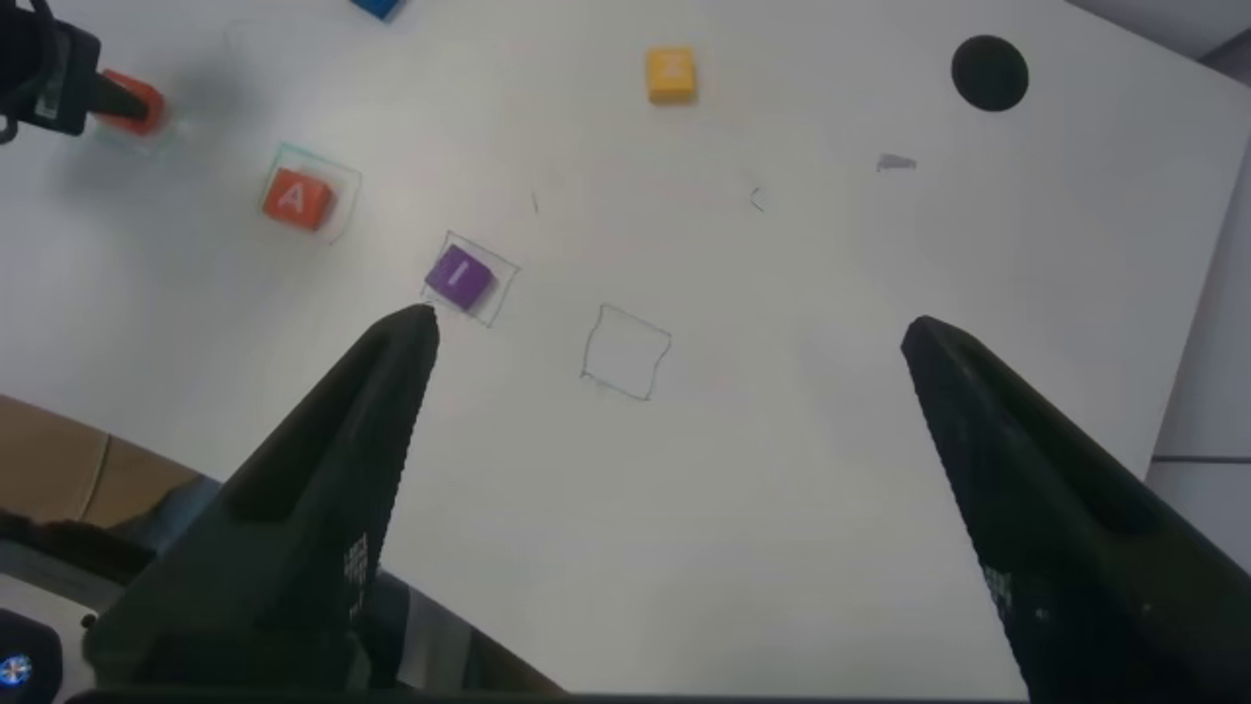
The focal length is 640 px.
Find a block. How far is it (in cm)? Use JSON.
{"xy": [671, 61], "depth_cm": 42.1}
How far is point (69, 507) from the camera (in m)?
1.029
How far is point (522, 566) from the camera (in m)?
0.392
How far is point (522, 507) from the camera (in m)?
0.396
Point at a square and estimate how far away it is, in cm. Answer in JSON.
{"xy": [458, 276], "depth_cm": 39.4}
